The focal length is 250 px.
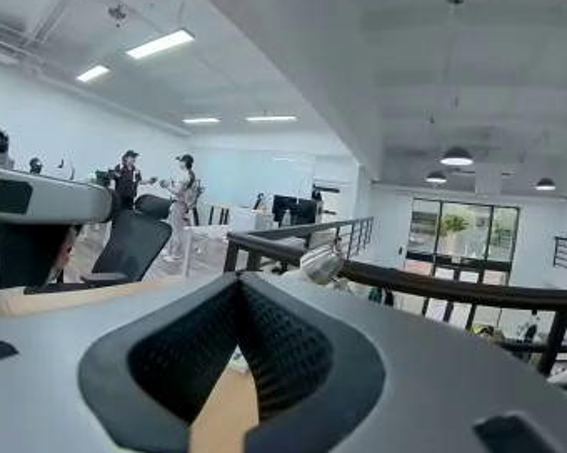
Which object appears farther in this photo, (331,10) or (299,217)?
(299,217)

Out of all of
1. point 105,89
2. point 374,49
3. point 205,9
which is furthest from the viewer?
point 105,89

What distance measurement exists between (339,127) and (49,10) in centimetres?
454.9

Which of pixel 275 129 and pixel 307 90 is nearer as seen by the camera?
pixel 307 90

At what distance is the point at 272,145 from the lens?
5.738m

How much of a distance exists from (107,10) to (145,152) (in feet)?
12.987

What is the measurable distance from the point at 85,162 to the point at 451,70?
7636mm

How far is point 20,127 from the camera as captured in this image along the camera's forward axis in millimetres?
3186

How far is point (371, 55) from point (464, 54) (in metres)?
1.422

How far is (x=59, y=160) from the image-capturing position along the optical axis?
13.535 feet

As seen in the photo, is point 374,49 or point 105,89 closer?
point 374,49

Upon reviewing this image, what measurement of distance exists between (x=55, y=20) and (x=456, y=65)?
6.500 metres

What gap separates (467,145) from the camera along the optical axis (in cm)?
584.6

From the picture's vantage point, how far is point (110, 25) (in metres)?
2.608

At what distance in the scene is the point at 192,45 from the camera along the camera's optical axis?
3.360 m

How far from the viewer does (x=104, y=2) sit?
2.004 m

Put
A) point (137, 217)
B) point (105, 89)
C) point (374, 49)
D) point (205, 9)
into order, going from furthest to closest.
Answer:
1. point (105, 89)
2. point (374, 49)
3. point (205, 9)
4. point (137, 217)

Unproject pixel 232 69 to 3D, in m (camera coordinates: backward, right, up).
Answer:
(-4.154, -0.950, 3.034)

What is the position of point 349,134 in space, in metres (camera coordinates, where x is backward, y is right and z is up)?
(-3.047, 0.871, 1.146)

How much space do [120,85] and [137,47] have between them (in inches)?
131.24

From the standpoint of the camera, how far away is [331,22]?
5.839ft

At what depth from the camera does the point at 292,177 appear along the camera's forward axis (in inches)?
224.75

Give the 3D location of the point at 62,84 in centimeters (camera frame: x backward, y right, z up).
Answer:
(-355.4, -477.1, 280.1)
